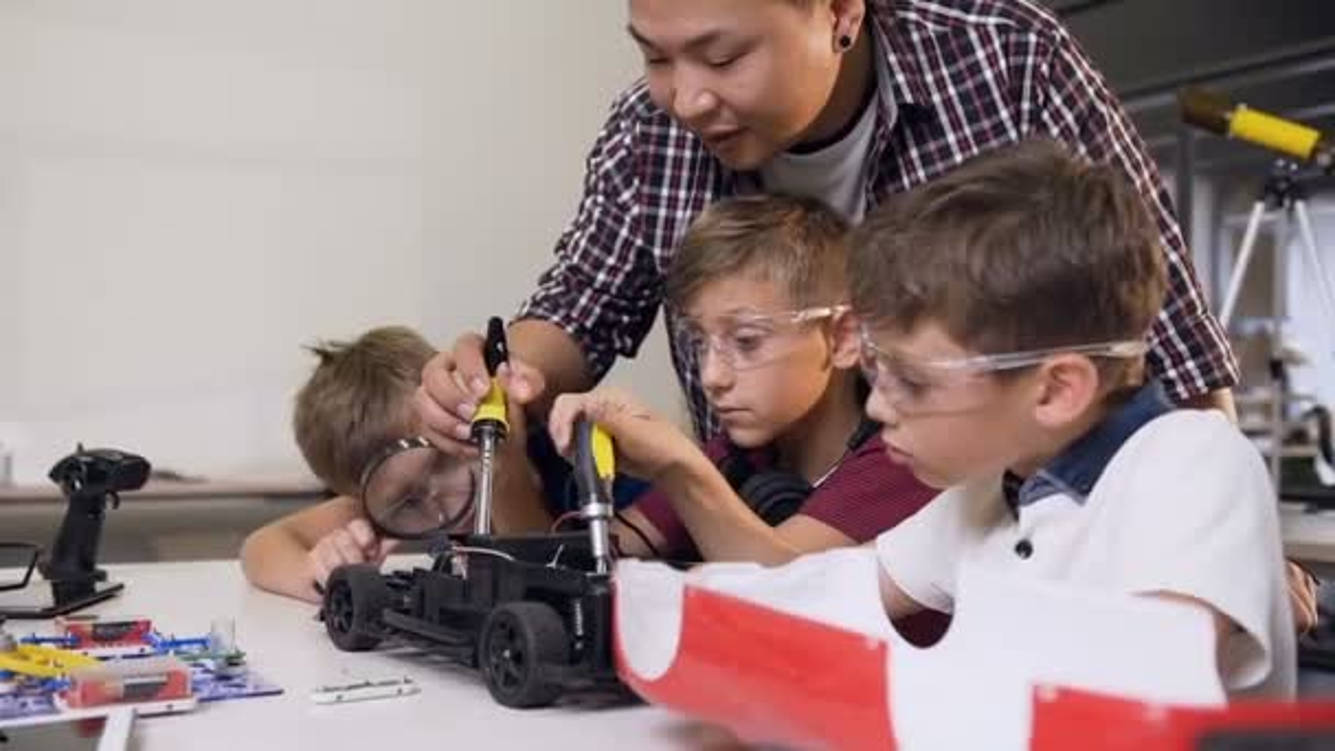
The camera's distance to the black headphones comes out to 1.82m.
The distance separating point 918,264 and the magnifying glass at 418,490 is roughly 0.71m.
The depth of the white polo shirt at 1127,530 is 1.26m.
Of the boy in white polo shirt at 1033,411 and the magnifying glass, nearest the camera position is the boy in white polo shirt.
